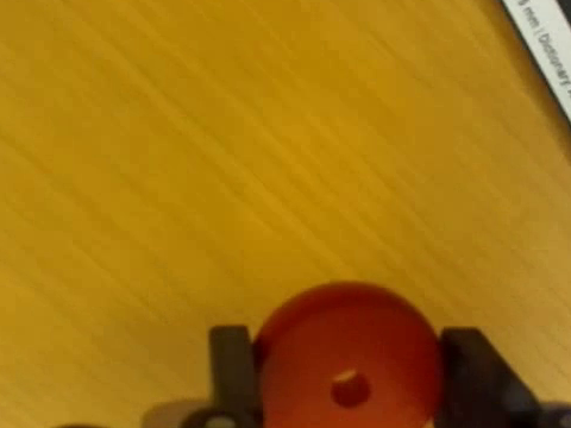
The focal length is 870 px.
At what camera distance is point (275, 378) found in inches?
6.45

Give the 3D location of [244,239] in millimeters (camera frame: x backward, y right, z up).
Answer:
(-226, -11, -7)

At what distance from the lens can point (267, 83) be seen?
214 millimetres

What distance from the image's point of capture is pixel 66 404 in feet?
0.777

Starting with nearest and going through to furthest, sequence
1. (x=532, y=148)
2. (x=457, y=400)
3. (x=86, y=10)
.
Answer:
(x=457, y=400) < (x=86, y=10) < (x=532, y=148)

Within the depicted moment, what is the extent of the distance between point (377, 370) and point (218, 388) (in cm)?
3.7

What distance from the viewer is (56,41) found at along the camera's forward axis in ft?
0.677

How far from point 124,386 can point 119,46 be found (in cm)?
9.3

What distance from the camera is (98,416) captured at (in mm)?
238

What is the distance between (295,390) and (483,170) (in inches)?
3.49

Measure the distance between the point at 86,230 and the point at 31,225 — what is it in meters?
0.014

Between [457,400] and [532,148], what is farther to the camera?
[532,148]

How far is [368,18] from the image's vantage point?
211 millimetres

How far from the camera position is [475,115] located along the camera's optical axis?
0.221m

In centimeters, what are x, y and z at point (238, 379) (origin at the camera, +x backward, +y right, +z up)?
(-14.1, -0.8, -2.7)

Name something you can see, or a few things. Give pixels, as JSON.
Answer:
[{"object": "orange ring", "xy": [352, 413]}]

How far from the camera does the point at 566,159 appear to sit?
22.7 cm

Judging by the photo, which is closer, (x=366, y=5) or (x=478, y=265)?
(x=366, y=5)
